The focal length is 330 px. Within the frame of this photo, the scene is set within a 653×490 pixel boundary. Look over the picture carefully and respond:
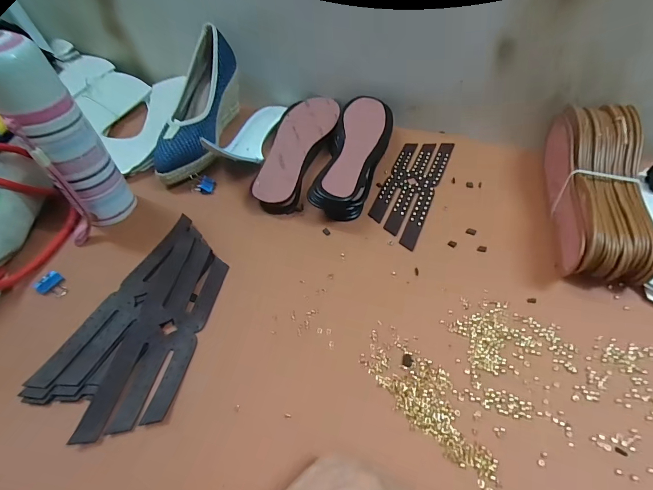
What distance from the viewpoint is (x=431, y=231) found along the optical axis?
41.4 cm

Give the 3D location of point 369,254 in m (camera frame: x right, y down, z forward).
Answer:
(0.051, 0.012, 0.397)

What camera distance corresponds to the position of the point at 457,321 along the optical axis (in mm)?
343

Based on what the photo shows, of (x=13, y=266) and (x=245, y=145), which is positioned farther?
(x=245, y=145)

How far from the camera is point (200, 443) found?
0.276 metres

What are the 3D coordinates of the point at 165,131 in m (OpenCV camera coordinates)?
(-0.214, -0.151, 0.446)

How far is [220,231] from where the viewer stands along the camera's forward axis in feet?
1.359

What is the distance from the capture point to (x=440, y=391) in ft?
0.992

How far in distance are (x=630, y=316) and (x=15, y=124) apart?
627 millimetres

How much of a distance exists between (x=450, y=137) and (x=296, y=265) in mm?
332

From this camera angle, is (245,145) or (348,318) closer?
(348,318)

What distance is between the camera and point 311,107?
1.751 ft

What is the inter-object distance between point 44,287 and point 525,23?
64.2 cm

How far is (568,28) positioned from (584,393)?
16.24 inches

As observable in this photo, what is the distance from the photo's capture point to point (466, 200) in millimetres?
448

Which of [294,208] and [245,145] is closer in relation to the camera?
[294,208]

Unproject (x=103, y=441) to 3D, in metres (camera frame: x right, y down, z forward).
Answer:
(-0.189, 0.166, 0.284)

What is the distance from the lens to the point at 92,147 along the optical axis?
367 mm

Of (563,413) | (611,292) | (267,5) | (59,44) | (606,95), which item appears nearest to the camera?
(563,413)

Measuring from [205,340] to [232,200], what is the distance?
0.197 m

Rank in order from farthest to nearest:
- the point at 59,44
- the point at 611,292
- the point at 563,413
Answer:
the point at 59,44 > the point at 611,292 > the point at 563,413

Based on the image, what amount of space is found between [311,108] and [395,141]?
143 mm

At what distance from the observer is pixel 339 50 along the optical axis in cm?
52.4
